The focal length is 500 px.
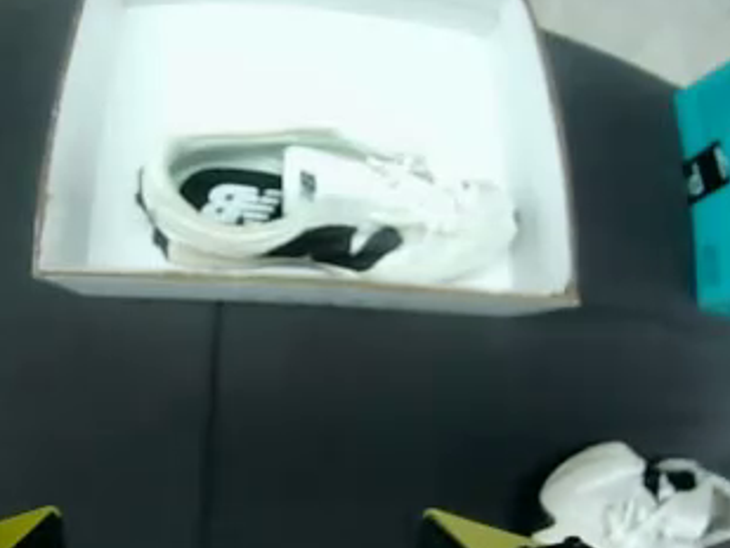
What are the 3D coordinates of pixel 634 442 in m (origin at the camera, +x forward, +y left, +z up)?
(0.469, -0.306, -0.168)

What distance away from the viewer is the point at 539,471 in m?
0.43

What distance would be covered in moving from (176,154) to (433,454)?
0.31 metres

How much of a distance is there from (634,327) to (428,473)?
10.96 inches

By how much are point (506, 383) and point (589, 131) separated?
0.30 metres

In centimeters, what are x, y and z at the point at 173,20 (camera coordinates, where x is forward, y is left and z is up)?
(41.1, 16.8, 25.1)

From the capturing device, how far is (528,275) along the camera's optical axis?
0.42 m

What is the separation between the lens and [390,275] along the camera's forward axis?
1.221 feet

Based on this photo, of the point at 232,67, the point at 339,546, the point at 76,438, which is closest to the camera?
the point at 76,438

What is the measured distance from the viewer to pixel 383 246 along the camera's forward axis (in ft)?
1.18

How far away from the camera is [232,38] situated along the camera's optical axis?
0.42 m

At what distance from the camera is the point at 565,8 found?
4.967 feet

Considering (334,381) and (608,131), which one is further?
(608,131)

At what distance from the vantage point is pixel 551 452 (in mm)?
440

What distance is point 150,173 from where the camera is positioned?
28.3cm

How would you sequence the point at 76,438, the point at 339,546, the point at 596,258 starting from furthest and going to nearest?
the point at 596,258
the point at 339,546
the point at 76,438

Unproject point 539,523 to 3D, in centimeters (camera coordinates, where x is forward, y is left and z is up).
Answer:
(42.6, -18.4, -23.2)

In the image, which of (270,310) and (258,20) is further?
(258,20)

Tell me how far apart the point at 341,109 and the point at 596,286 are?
30.4cm

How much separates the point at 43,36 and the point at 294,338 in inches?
15.25

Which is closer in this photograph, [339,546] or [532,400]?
[339,546]

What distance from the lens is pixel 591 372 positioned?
18.24 inches

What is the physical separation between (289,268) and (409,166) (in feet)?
0.37
